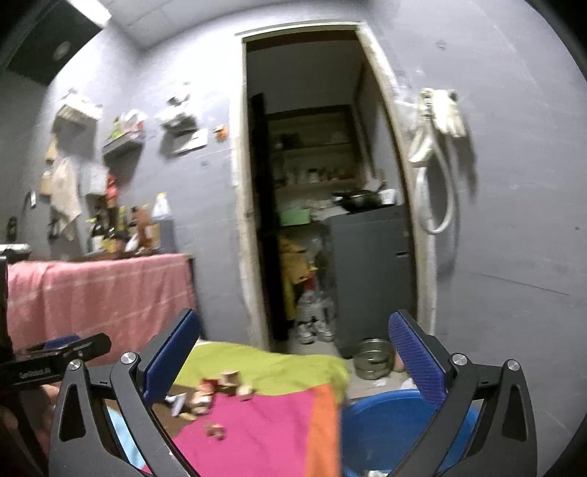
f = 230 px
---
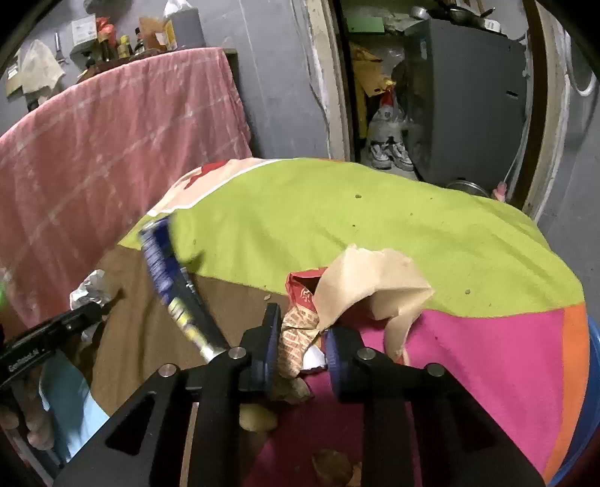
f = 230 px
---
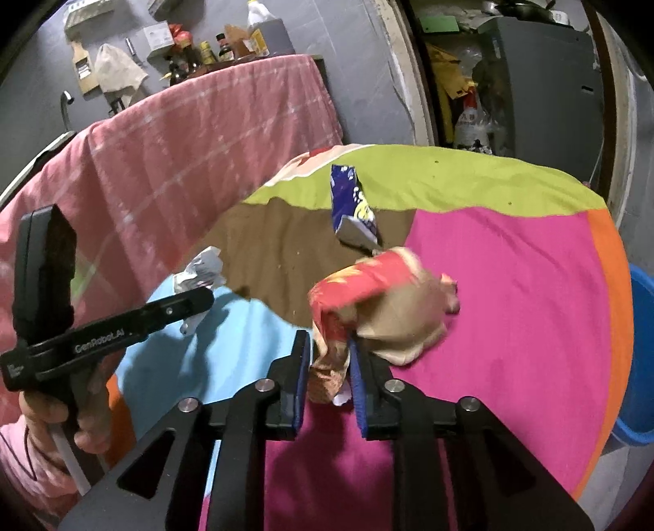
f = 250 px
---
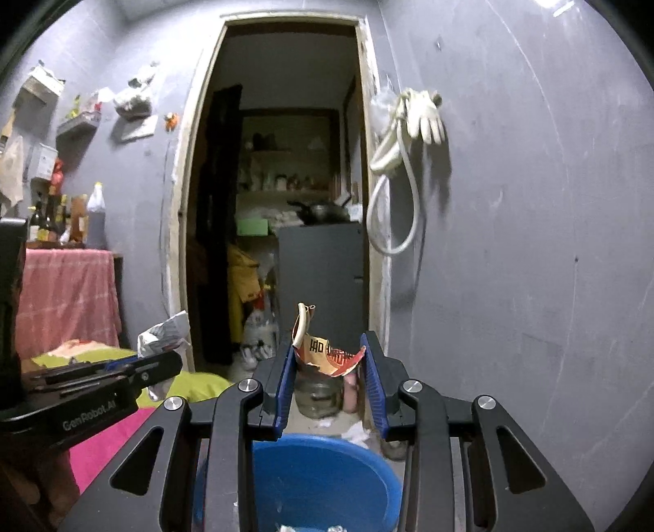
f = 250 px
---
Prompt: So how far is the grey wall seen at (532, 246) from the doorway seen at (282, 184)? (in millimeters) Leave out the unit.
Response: 1944

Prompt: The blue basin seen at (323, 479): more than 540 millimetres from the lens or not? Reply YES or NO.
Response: NO

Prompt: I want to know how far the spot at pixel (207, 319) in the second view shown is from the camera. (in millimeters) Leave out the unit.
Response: 129

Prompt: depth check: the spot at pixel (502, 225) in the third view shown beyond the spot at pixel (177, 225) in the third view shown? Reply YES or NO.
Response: NO

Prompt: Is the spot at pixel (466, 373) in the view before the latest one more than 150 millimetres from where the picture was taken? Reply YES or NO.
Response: NO

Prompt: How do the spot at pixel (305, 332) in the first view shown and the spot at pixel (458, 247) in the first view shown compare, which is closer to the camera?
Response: spot at pixel (458, 247) in the first view shown

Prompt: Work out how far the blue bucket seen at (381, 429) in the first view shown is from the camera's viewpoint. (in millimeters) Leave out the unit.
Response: 333

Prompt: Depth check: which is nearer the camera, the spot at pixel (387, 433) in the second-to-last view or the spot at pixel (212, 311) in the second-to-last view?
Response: spot at pixel (387, 433) in the second-to-last view

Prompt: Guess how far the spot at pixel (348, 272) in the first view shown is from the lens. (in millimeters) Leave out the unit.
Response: 1154

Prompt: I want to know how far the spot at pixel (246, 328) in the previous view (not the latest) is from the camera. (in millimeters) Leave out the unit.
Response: 170

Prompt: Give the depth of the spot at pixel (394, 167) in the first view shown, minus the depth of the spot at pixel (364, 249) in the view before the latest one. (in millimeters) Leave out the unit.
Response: 1137

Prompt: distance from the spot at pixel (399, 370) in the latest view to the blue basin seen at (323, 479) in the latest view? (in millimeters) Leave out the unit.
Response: 399

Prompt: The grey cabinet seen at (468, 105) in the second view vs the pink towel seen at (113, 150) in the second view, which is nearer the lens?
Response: pink towel

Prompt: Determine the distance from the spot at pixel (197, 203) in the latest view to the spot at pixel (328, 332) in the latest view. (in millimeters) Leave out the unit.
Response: 824

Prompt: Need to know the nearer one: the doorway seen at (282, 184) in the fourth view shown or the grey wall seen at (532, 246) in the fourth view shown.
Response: grey wall

